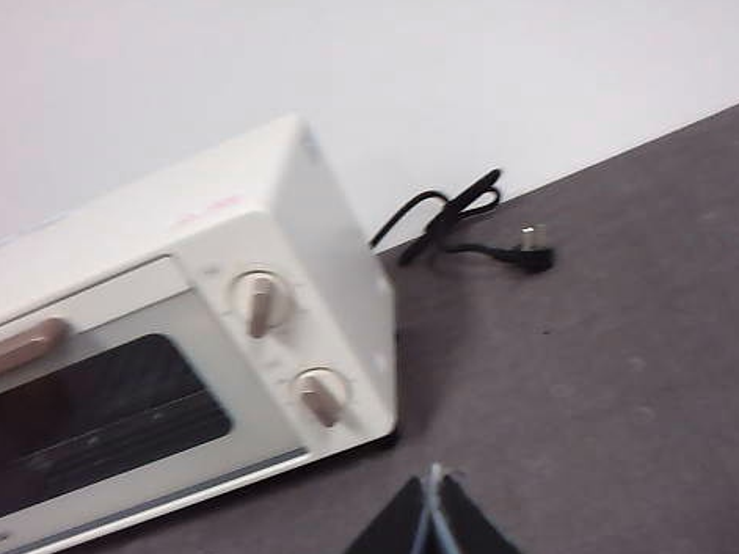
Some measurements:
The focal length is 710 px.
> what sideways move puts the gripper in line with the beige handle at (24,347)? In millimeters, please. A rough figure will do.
Left 228 mm.
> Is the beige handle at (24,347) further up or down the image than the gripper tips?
Up.
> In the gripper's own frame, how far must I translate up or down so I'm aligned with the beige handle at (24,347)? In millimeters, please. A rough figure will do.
Down 66 mm.
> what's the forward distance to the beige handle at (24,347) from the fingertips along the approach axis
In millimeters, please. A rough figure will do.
257 mm.
